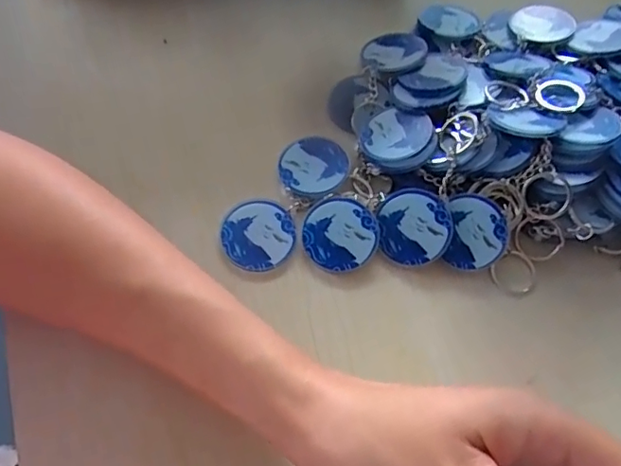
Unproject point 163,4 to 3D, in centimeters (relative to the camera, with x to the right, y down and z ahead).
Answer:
(-10.1, -15.7, 37.1)

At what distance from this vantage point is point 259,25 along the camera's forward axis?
15.80 inches

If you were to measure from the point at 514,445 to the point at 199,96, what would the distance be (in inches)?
15.43

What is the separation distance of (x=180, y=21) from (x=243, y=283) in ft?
0.714

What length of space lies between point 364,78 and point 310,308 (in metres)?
0.146

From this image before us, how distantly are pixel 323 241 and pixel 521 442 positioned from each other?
140mm

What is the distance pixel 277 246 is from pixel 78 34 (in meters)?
0.248

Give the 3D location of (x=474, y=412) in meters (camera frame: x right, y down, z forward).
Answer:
(0.055, 0.060, 0.182)

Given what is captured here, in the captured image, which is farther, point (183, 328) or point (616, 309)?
point (616, 309)

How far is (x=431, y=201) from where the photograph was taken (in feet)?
0.938

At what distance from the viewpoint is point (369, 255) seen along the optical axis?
0.283 meters

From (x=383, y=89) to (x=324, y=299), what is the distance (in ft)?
0.437

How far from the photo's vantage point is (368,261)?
0.283 meters

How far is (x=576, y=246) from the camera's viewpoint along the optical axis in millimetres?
295

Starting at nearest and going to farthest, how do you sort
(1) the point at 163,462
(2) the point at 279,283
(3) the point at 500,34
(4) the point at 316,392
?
(4) the point at 316,392, (1) the point at 163,462, (2) the point at 279,283, (3) the point at 500,34

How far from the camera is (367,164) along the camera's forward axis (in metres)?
0.302

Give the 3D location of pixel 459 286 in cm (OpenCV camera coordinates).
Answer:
(7.8, 2.8, 28.2)

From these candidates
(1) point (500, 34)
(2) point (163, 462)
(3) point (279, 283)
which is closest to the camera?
(2) point (163, 462)

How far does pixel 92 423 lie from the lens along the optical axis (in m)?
0.245

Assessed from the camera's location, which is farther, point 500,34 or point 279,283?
point 500,34

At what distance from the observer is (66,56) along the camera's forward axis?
0.428m

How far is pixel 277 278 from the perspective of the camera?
280 millimetres

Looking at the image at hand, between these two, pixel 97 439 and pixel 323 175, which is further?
pixel 323 175
